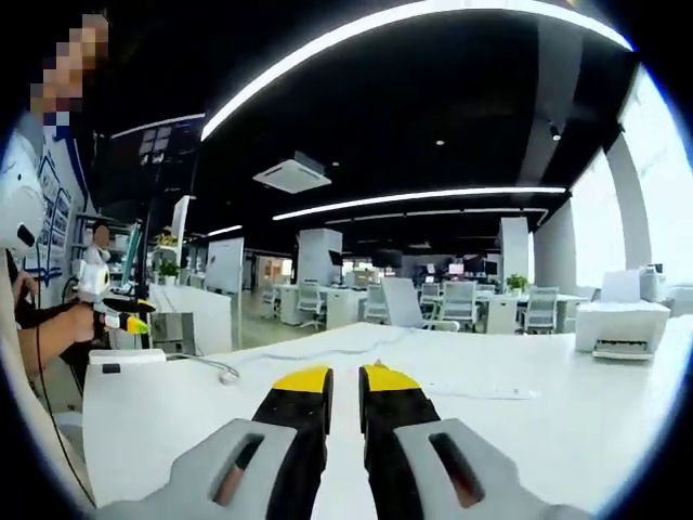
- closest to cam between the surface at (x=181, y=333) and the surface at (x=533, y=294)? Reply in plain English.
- Looks like the surface at (x=181, y=333).
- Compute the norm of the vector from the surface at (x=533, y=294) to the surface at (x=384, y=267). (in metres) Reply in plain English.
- I get 2.78 meters.
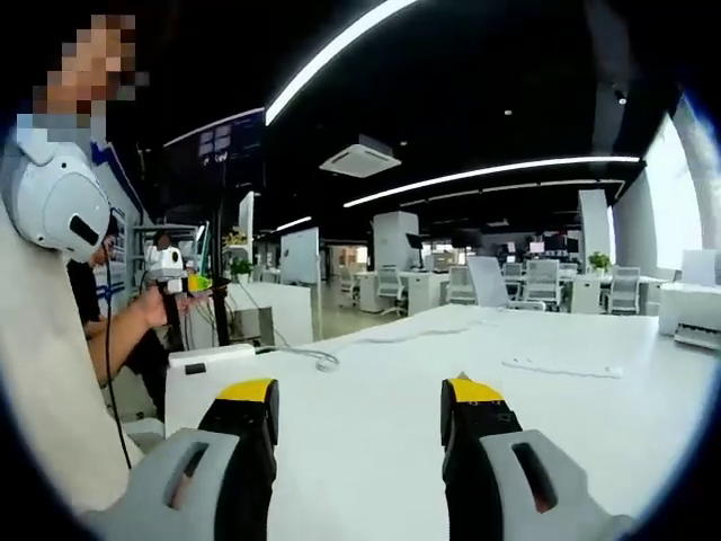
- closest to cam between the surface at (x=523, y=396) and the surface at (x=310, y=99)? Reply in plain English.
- Looks like the surface at (x=523, y=396).
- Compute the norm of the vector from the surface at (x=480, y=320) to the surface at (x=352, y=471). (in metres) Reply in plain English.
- I get 0.73 meters.
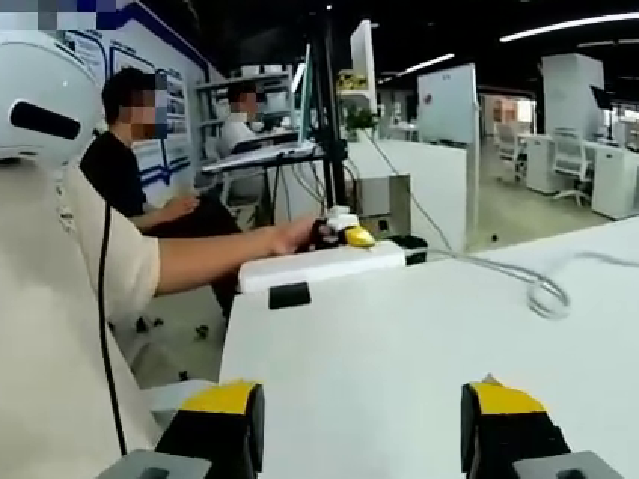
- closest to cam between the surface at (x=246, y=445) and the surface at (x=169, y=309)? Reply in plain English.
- Looks like the surface at (x=246, y=445).
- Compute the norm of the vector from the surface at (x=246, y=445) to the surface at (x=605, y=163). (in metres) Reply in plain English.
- I get 3.67 meters.
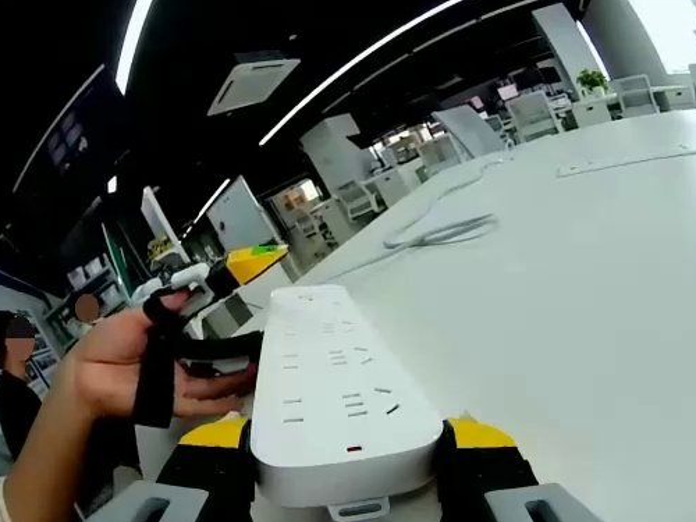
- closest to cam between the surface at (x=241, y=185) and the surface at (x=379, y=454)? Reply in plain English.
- Looks like the surface at (x=379, y=454).
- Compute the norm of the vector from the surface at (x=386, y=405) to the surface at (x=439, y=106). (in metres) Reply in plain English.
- I get 4.32 meters.
